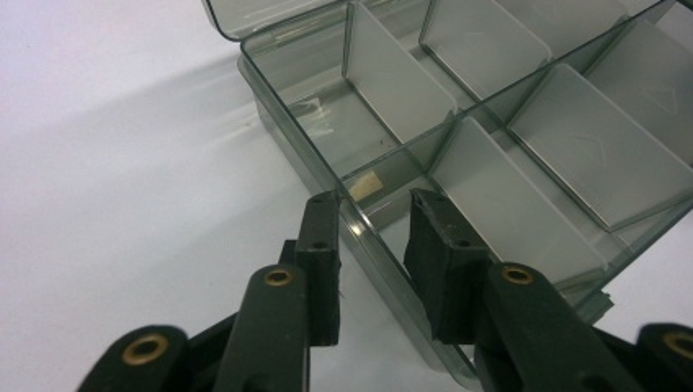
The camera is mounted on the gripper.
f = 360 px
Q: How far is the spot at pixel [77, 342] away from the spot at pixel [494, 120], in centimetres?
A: 17.5 centimetres
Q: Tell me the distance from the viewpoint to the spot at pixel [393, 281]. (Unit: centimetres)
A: 8.9 centimetres
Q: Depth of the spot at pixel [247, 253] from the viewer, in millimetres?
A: 137 millimetres
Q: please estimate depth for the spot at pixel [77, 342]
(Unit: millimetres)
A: 119 millimetres
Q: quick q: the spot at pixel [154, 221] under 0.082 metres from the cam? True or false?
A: false
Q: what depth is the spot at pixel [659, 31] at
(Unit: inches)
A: 5.5 inches
